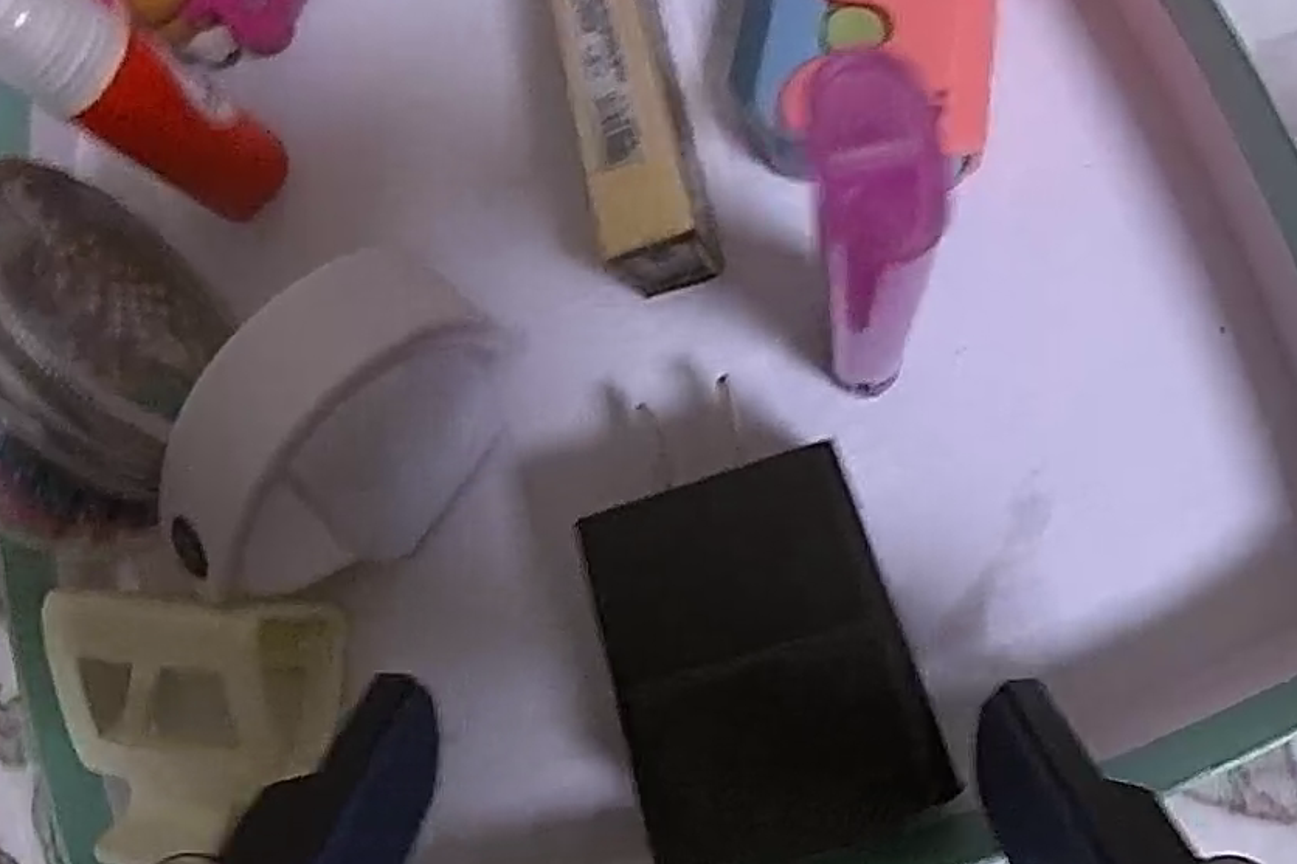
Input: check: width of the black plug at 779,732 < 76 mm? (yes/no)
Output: yes
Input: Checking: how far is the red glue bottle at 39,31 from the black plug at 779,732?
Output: Estimated: 149 mm.
